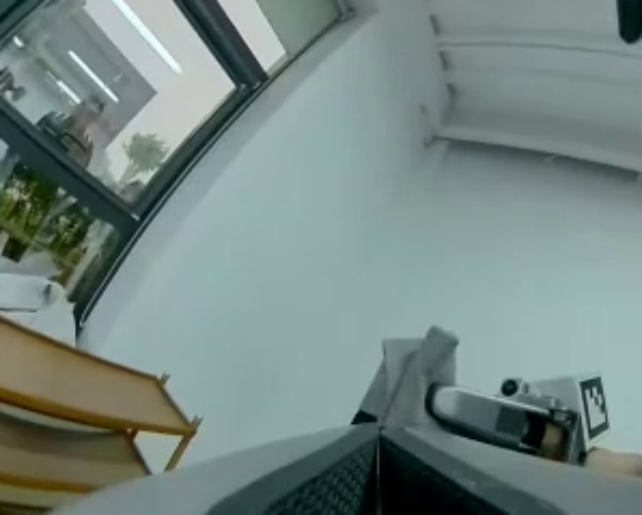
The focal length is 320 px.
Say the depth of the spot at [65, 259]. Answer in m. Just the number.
1.33
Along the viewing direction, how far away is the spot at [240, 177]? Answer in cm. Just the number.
123
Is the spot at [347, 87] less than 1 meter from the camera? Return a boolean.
False
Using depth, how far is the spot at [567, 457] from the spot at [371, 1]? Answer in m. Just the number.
1.94
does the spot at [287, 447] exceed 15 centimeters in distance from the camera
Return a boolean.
False
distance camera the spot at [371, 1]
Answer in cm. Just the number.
143
